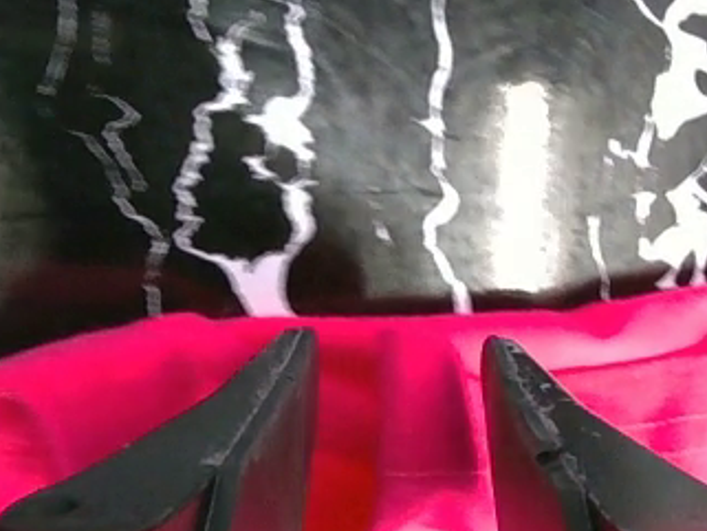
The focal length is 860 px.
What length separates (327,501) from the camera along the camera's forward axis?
160mm

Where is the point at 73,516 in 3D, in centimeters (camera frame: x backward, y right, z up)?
(-7.3, -2.3, -2.1)

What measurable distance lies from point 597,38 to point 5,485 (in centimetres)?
13.3

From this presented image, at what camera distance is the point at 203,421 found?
104 mm

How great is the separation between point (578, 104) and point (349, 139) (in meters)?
0.049

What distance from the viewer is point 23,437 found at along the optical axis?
130mm

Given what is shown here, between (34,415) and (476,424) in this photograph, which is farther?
(476,424)

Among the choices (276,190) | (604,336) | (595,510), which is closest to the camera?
(595,510)

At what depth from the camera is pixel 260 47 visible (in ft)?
0.478

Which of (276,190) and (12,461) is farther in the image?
(276,190)

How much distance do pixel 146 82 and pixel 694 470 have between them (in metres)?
0.148

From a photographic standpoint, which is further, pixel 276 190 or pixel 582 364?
pixel 582 364

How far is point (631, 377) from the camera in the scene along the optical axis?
180mm

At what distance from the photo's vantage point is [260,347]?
0.496 feet

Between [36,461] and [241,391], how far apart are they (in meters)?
0.038

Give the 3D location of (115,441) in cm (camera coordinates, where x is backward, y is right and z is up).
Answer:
(-13.1, -3.5, -2.6)

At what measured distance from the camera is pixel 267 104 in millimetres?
149

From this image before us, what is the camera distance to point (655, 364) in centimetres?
18.2

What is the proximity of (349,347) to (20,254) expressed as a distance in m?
0.058

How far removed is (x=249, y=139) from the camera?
0.150 meters

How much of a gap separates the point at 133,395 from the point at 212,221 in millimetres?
35

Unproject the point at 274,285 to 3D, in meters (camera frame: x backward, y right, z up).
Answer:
(-0.160, -0.014, -0.004)

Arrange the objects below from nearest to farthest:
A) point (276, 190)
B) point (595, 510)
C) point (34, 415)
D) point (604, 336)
point (595, 510), point (34, 415), point (276, 190), point (604, 336)
